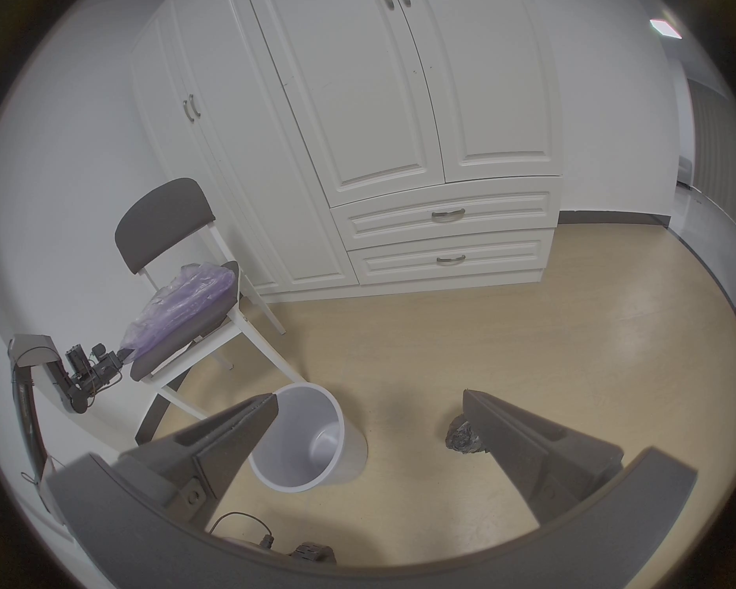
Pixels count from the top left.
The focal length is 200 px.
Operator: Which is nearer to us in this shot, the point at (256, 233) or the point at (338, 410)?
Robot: The point at (338, 410) is closest.
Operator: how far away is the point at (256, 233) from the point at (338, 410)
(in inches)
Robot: Around 32.0 inches, point to point.
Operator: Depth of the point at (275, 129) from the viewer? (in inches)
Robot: It's roughly 20.3 inches from the lens.
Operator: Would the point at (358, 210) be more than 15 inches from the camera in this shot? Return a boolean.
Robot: True
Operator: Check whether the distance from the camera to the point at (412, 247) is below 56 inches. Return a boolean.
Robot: True
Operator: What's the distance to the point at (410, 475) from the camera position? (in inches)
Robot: The camera is 15.7 inches from the point at (410, 475).
